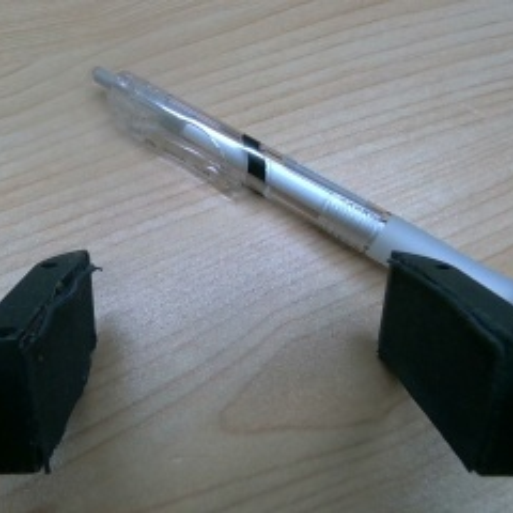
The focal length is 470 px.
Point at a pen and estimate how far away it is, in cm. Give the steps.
Location: (206, 144)
Edges: (342, 240), (364, 199)
Size in pixels = sqrt((364 - 342)^2 + (240 - 199)^2) = 47 px
Physical size ≈ 1.2 cm
Distance = focal length * physical size / size in pixels = 470 * 1.2 / 47 = 12.0 cm
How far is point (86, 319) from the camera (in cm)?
8.7
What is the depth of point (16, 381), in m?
0.064
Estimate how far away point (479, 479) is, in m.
0.092
